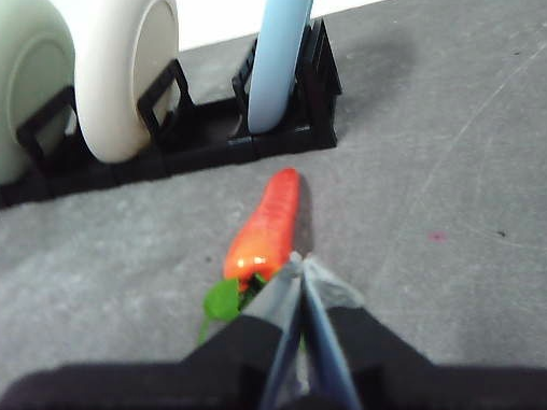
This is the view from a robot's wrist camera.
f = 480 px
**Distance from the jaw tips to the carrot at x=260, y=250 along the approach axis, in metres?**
0.135 metres.

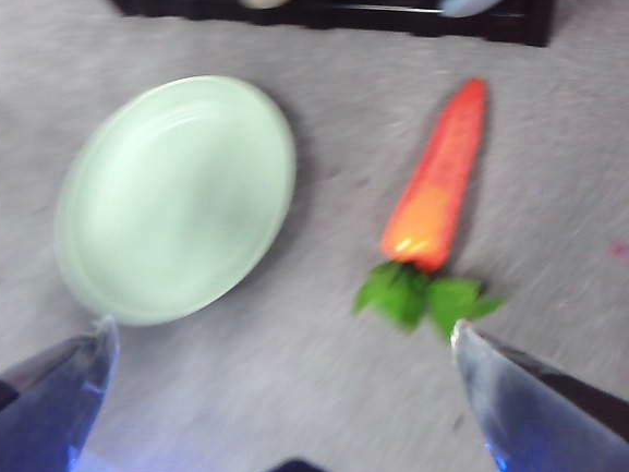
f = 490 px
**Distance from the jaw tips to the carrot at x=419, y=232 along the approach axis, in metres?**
0.157 metres.

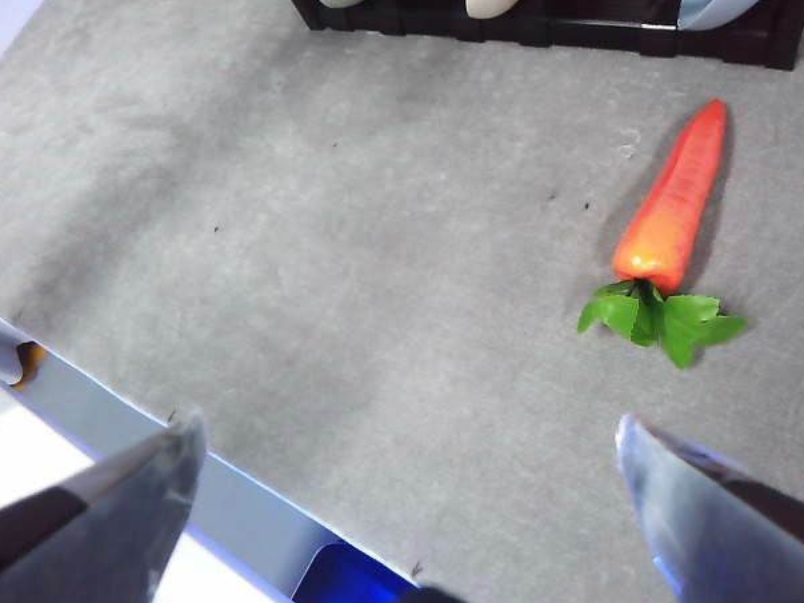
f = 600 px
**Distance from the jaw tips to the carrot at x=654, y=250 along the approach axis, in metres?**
0.206 metres.

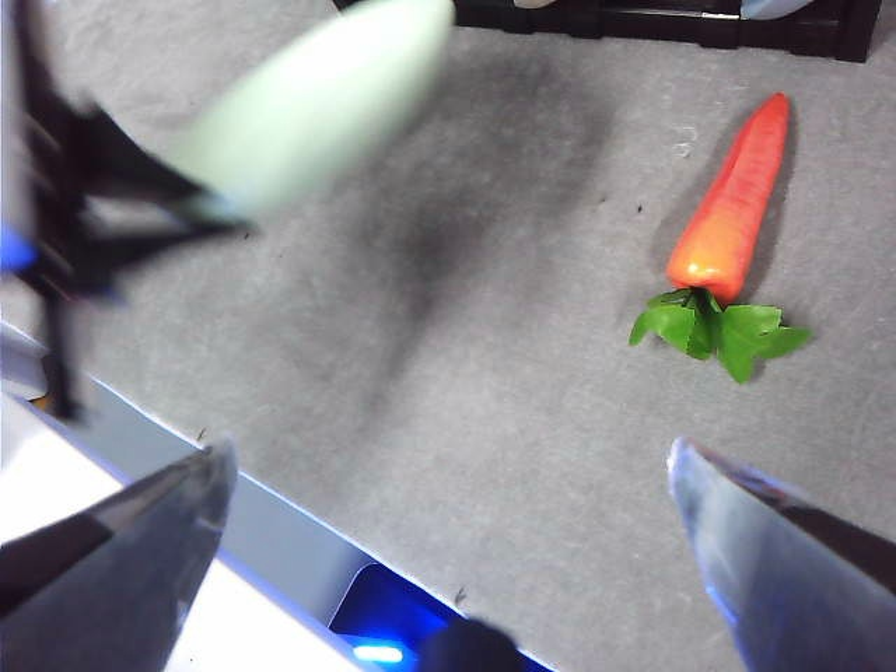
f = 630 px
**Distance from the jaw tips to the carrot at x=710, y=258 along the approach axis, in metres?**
0.201 metres.

